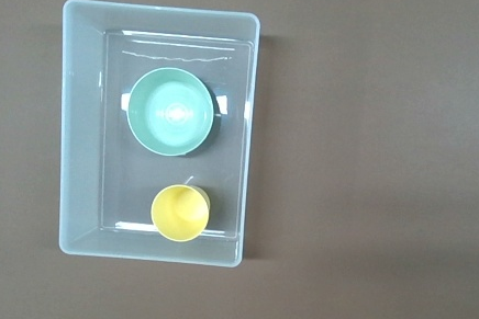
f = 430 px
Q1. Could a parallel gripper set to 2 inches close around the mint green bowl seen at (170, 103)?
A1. no

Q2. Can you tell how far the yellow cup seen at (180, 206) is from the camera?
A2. around 61 centimetres

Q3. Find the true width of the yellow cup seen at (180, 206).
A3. around 8 centimetres

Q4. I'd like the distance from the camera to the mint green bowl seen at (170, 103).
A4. around 63 centimetres

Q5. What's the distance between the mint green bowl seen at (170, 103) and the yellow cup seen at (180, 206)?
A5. around 16 centimetres

